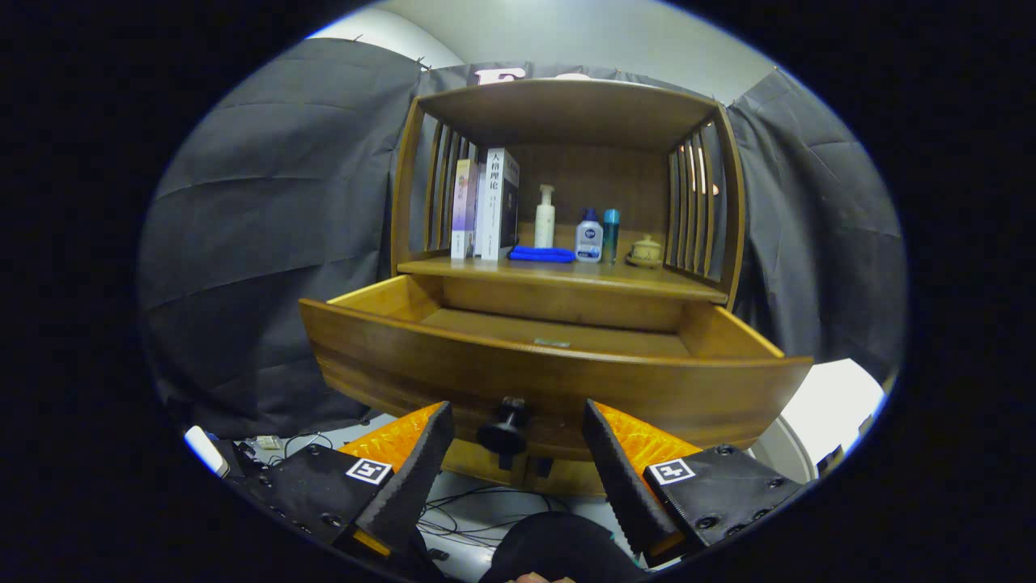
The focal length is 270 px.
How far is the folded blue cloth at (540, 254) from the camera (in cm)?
55.2
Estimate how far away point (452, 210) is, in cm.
54.8
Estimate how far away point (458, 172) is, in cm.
47.1
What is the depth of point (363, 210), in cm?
80.4
